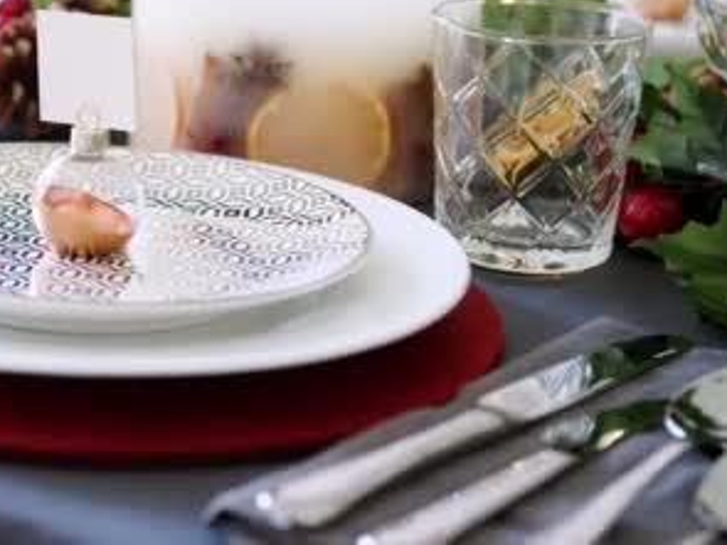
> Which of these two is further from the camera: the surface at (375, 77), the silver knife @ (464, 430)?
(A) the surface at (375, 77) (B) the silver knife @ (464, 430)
A
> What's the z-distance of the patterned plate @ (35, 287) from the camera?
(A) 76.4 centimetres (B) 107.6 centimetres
B
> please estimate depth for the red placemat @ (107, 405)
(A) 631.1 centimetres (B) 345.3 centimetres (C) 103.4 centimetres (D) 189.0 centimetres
C
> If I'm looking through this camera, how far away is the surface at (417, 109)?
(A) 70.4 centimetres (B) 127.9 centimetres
B
